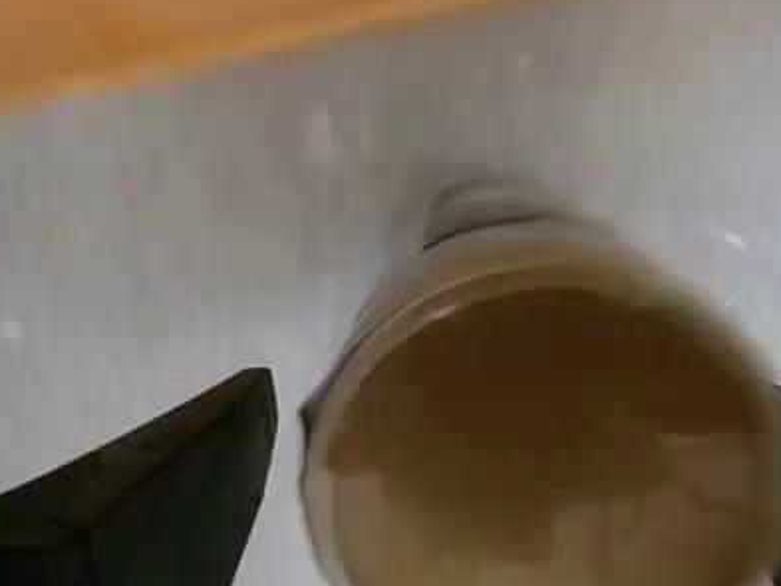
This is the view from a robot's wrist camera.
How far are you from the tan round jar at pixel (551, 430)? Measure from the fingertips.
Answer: About 2.8 cm.
